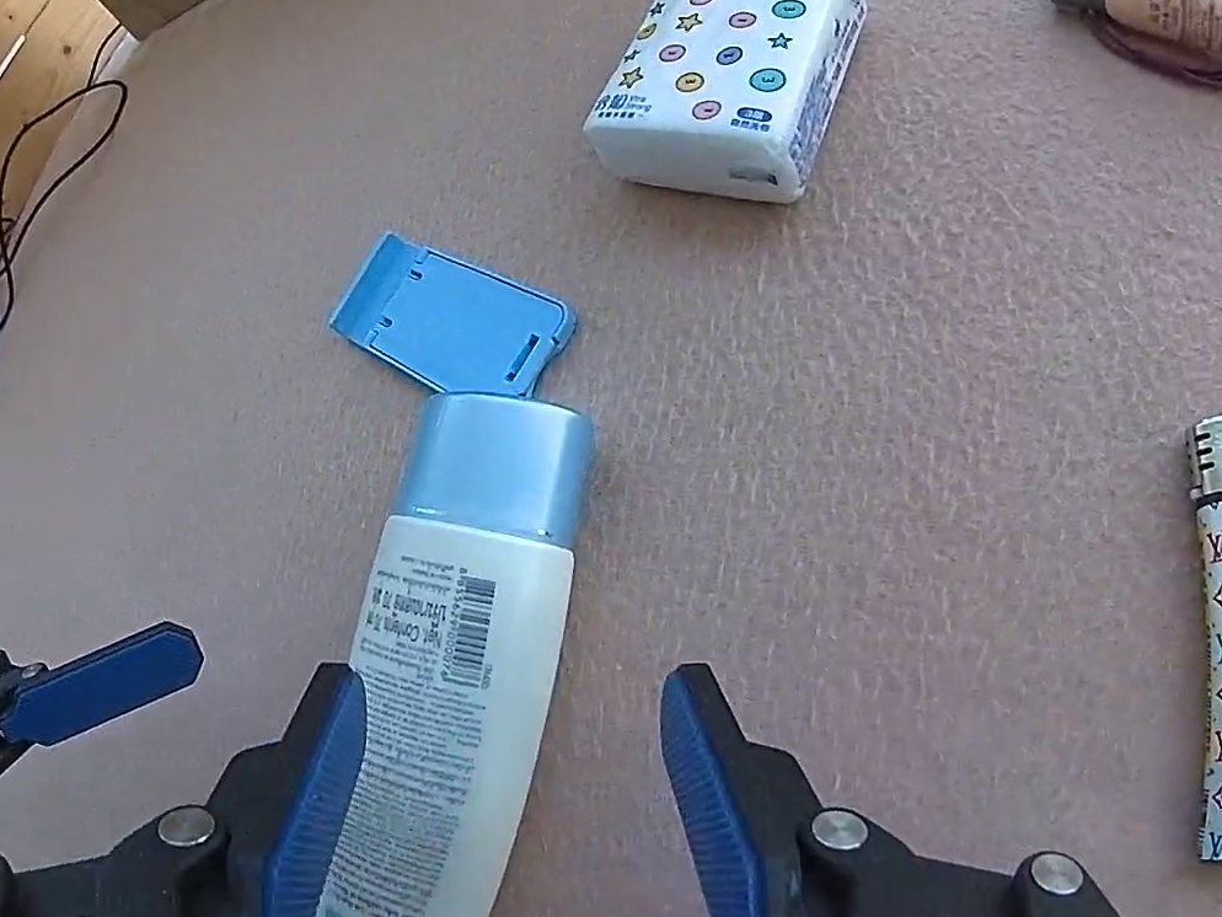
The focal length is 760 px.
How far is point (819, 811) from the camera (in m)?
0.079
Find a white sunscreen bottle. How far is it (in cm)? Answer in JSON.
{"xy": [455, 652], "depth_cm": 14.9}
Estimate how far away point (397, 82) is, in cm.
26.9
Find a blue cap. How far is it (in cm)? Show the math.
Position in the image: (496, 462)
Edge pixels: (412, 446), (584, 481)
Size in the image = sqrt((584 - 412)^2 + (481 - 446)^2) = 176 px
Physical size: about 3.9 cm
Depth = focal length * physical size / size in the image = 760 * 3.9 / 176 = 16.8 cm
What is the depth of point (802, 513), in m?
0.146
